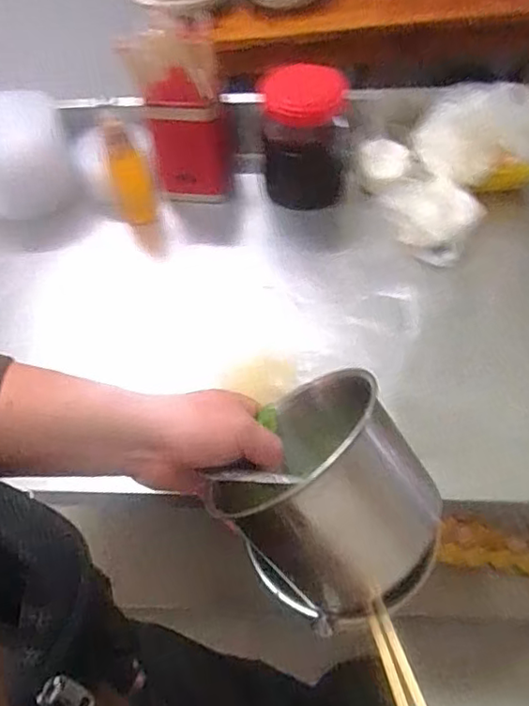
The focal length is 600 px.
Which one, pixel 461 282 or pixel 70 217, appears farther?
pixel 70 217

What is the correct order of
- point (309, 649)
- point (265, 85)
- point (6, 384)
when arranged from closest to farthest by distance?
point (6, 384) → point (265, 85) → point (309, 649)

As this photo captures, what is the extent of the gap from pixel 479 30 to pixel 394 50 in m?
0.226

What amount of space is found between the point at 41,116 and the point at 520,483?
0.835m

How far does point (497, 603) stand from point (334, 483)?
3.362ft

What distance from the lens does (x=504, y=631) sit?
126.7cm

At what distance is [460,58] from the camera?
1625 mm

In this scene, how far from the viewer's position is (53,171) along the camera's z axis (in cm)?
90.2

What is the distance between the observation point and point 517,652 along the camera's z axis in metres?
1.246

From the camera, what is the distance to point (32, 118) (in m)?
0.900

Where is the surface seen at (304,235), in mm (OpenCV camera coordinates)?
(61, -182, 902)

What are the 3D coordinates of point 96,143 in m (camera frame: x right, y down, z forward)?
(-0.244, -0.305, 0.844)

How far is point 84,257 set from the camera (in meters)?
0.892

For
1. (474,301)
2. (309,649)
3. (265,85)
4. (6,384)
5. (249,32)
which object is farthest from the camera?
(249,32)

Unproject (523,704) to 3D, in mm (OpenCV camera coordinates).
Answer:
(499, 671, 1200)

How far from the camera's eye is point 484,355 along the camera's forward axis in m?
0.754

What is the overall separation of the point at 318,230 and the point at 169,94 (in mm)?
293

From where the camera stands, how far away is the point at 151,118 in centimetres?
80.1

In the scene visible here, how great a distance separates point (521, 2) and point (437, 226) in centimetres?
111.2

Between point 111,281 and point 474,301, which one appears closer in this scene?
point 474,301

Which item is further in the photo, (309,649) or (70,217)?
(309,649)

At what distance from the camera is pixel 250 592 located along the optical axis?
121.5cm

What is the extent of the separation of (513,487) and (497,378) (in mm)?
141
